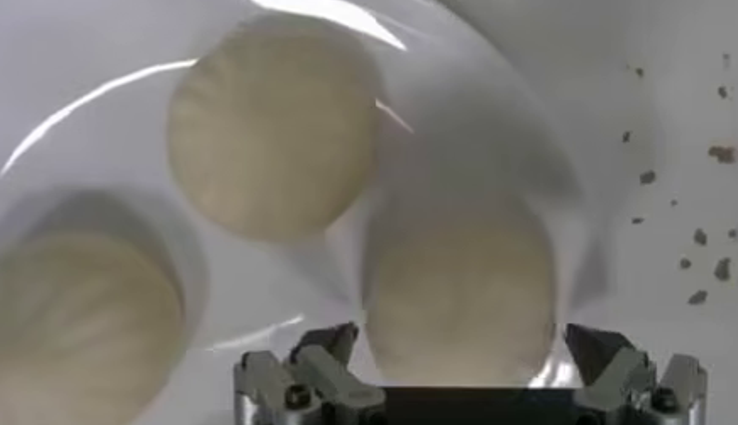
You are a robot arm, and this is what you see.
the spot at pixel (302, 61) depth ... 8.5 inches
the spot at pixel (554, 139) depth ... 9.3 inches
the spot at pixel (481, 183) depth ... 9.5 inches
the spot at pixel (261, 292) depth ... 9.8 inches
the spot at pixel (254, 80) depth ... 8.3 inches
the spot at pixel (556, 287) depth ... 9.4 inches
